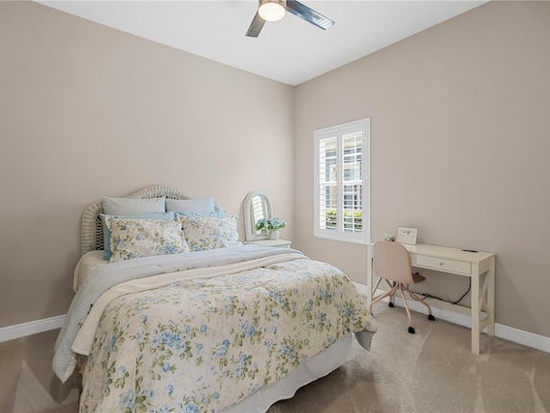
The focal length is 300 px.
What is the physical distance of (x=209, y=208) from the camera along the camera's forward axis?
345 centimetres

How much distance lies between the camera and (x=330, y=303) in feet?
6.62

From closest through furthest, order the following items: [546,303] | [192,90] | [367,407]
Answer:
[367,407] < [546,303] < [192,90]

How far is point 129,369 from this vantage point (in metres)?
1.24

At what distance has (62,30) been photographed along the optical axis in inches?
110

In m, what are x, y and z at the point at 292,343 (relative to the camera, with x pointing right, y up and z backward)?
(0.10, -0.80, -1.75)

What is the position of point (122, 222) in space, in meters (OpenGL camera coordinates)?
(-1.28, -0.13, -2.53)

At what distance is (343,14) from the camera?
280cm

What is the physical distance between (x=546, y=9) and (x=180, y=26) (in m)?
3.14

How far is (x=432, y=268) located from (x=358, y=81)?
7.67ft

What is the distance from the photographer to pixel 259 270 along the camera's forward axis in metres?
2.12

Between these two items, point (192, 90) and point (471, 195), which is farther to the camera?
point (192, 90)

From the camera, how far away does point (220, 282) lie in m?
1.82

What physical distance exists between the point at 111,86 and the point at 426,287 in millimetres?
3828

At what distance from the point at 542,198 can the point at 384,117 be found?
1.66m

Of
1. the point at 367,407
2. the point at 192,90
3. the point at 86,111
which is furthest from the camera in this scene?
the point at 192,90

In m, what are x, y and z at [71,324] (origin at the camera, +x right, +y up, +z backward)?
(-1.15, -0.67, -1.71)

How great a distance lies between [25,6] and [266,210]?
3.22 m

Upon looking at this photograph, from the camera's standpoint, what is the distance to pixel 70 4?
270 cm

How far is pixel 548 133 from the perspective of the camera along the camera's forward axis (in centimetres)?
235

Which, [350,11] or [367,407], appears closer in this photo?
[367,407]

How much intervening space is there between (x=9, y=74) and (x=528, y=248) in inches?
180

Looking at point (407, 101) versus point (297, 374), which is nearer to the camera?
point (297, 374)
